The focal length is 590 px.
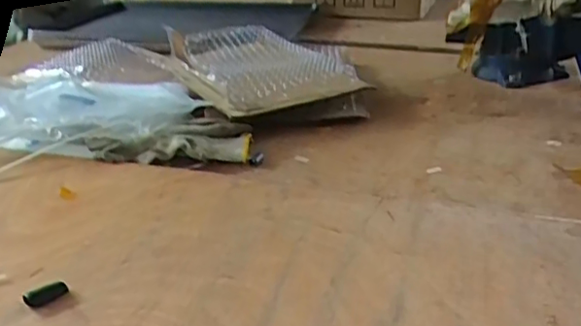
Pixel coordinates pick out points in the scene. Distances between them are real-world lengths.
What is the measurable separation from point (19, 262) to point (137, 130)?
259 mm

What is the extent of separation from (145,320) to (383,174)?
361 millimetres

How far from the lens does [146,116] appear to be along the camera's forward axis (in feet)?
2.656

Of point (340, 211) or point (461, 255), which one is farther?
point (340, 211)

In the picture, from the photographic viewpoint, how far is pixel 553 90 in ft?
3.358

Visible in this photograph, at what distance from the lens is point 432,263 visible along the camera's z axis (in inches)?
20.06

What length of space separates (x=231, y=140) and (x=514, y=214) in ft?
1.223

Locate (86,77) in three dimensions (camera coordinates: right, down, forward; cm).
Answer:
(-33.8, -14.3, 98.0)

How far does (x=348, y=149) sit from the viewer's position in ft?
2.616

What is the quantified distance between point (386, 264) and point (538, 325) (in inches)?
5.11

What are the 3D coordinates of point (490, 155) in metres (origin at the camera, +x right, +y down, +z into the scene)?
(0.256, -0.009, 0.757)

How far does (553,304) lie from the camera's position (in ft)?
1.501

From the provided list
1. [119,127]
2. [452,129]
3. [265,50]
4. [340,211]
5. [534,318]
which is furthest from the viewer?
[265,50]

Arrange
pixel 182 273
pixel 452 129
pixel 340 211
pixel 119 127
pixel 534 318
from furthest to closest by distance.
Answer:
pixel 452 129
pixel 119 127
pixel 340 211
pixel 182 273
pixel 534 318

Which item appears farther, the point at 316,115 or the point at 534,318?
the point at 316,115

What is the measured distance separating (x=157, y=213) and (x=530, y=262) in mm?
358

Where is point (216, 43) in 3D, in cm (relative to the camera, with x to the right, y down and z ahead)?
(-13.8, -22.3, 109.8)

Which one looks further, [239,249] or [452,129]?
[452,129]

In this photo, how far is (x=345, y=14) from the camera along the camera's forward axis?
1.807 metres

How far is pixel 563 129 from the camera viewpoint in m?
0.813

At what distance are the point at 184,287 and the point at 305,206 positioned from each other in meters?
0.168

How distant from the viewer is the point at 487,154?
759 mm

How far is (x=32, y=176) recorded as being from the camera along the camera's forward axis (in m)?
0.708
